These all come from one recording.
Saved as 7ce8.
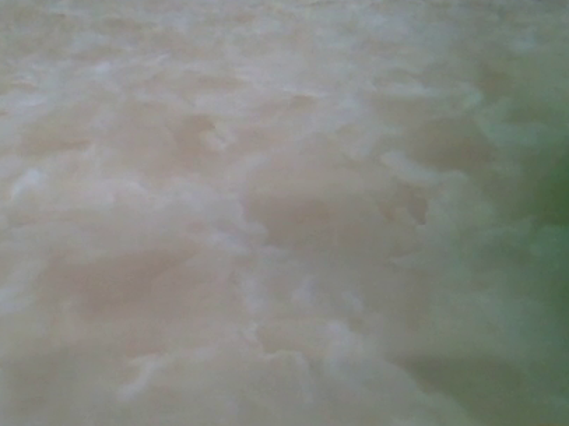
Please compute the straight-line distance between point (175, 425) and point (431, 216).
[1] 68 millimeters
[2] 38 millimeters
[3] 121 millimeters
[3]

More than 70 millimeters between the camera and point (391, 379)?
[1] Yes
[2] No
[1]

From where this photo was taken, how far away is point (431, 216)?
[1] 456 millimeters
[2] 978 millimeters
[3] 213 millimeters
[3]

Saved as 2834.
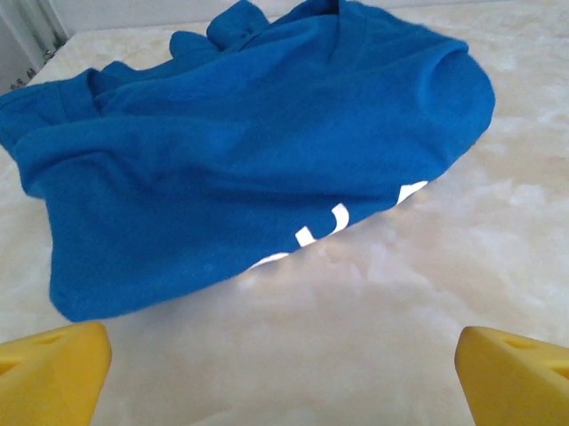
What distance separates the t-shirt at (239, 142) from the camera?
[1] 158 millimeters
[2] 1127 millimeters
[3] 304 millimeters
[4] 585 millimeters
[1]

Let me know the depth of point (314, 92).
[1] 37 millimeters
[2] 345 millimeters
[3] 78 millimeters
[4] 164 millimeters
[4]

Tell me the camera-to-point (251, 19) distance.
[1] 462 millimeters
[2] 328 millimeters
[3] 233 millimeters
[3]

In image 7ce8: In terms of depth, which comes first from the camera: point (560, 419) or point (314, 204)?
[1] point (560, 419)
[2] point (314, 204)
[1]

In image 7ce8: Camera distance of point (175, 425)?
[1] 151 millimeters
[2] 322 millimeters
[1]

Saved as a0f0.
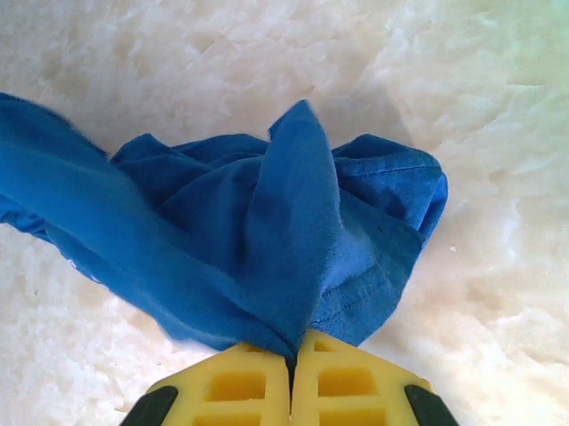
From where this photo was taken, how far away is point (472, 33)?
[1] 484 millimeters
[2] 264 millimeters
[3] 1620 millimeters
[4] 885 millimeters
[2]

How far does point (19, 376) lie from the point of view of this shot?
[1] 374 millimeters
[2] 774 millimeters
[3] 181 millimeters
[1]

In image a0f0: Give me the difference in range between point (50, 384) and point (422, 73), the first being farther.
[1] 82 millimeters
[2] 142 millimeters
[1]

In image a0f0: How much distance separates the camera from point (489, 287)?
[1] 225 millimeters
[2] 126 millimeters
[1]

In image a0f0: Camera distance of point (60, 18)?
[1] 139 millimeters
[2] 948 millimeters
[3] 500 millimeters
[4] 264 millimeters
[3]

